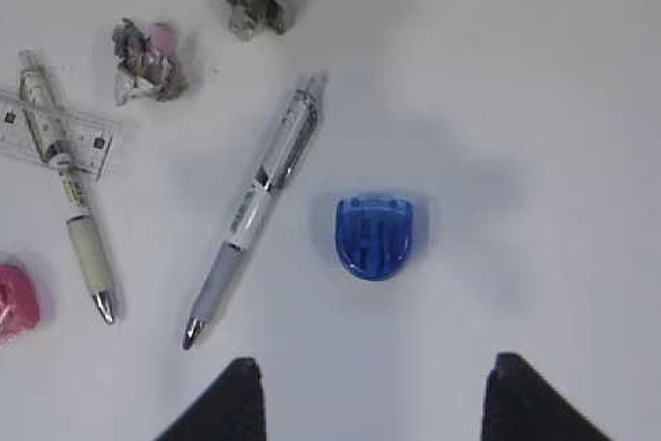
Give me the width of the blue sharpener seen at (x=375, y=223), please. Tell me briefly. In reality, the blue sharpener seen at (x=375, y=223) is 3.6 cm wide.
